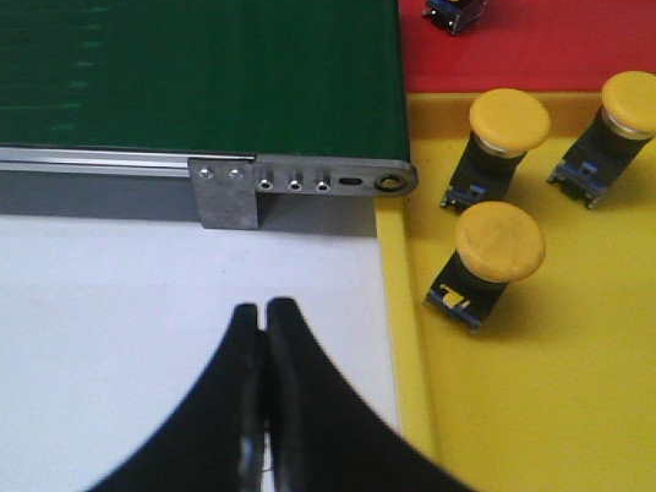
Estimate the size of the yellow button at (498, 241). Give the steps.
True size ~ 3.7 cm
Endpoints: (455, 241), (544, 241)
Apparent size = 544 - 455 = 89 px
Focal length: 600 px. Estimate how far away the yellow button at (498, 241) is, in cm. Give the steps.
Depth = focal length * true size / apparent size = 600 * 3.7 / 89 = 24.9 cm
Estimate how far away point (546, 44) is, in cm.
42.6
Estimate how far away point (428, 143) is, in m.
0.386
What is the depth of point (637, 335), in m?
0.314
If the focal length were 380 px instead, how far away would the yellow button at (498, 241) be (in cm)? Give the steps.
Depth = focal length * true size / apparent size = 380 * 3.7 / 89 = 15.8 cm
